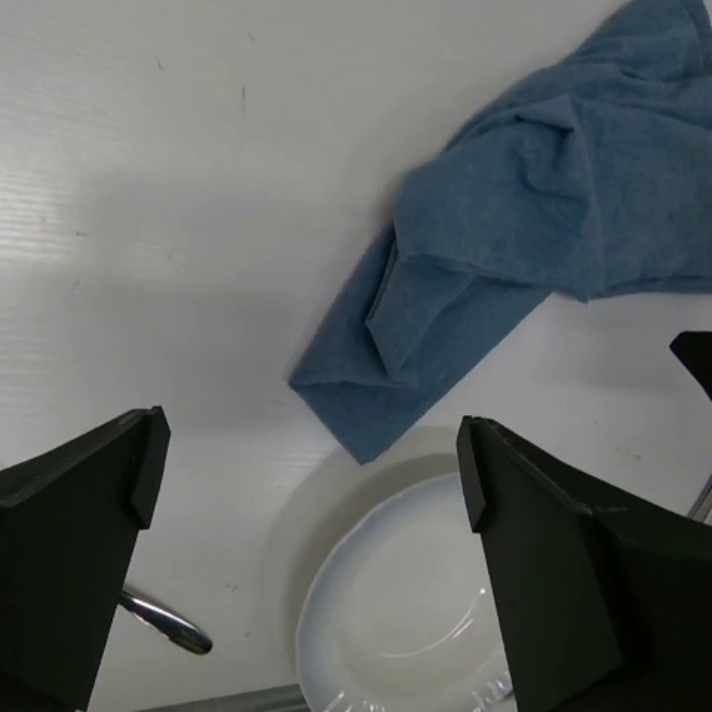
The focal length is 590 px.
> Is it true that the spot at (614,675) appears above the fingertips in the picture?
no
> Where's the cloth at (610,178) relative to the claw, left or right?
right
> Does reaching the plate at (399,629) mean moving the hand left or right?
right
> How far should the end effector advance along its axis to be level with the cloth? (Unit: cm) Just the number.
25.9
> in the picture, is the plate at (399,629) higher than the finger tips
no
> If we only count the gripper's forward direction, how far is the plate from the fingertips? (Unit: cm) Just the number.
4.0
